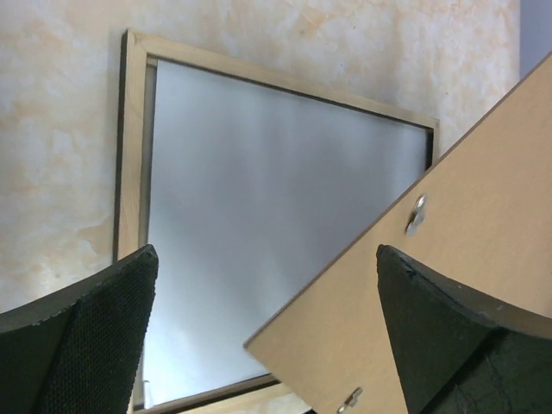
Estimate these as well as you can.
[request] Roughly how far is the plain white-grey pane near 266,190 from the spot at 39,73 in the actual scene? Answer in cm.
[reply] 22.1 centimetres
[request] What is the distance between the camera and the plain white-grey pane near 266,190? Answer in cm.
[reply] 39.2 centimetres
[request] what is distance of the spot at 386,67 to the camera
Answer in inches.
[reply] 19.5 inches
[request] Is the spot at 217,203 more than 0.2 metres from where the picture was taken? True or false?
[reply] true
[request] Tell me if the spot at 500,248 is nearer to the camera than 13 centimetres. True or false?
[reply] false
